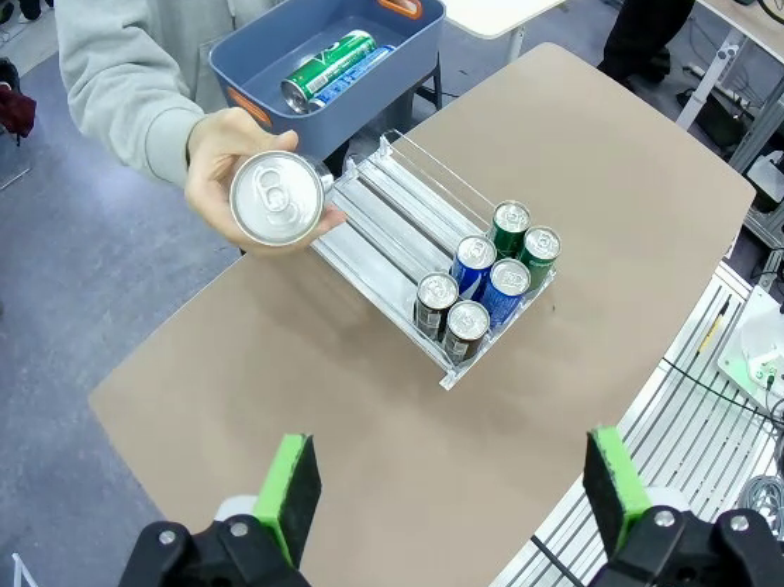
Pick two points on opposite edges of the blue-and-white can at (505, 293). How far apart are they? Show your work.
True size ≈ 4.4 cm
Endpoints: (488, 284), (518, 301)
Size in the image = √((518 − 488)² + (301 − 284)²) = 34 px
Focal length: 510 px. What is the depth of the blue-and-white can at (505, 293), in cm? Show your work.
Depth = focal length × true size ÷ size in the image = 510 × 4.4 ÷ 34 = 66.0 cm
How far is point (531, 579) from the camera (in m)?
0.70
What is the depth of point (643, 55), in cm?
210.4
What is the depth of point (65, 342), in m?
1.46
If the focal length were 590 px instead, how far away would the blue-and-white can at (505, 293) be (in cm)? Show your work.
Depth = focal length × true size ÷ size in the image = 590 × 4.4 ÷ 34 = 76.4 cm
